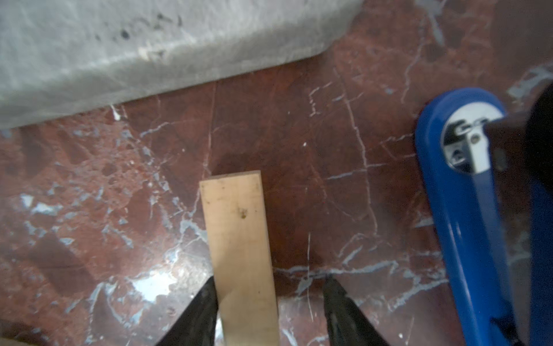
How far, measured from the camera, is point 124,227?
0.314ft

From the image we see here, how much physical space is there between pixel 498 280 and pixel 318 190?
0.09 m

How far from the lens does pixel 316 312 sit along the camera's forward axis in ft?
0.33

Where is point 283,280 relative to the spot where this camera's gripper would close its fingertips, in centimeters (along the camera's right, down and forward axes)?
(0.8, 0.0, 0.5)

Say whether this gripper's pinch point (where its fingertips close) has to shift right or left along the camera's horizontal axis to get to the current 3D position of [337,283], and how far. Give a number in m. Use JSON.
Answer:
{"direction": "right", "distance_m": 0.032}

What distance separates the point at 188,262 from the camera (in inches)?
3.86

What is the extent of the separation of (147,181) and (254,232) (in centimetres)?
5.7

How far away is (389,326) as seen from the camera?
10.3 centimetres

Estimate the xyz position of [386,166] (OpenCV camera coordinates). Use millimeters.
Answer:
(57, -3, 94)

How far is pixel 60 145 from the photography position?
0.299 ft

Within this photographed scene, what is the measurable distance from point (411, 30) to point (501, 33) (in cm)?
4.1

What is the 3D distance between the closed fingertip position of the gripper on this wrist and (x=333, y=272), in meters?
0.04

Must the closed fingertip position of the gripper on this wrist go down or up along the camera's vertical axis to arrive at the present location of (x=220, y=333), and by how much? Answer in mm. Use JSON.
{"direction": "down", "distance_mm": 27}

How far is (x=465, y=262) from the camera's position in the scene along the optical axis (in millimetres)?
91

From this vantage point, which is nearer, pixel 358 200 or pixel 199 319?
pixel 199 319

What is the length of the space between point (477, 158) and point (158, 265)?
0.15 metres

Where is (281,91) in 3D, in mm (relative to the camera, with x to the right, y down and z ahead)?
(6, -36, 90)

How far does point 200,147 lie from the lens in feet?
0.30

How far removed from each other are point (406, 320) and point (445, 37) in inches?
5.18

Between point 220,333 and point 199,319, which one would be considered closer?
point 199,319

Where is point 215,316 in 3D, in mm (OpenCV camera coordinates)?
(-23, 58, 85)

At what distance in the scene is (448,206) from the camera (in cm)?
8.8

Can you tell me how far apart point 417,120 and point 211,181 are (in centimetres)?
9.8

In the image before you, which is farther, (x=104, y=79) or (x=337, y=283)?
(x=337, y=283)

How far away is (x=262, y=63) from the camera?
0.08 m
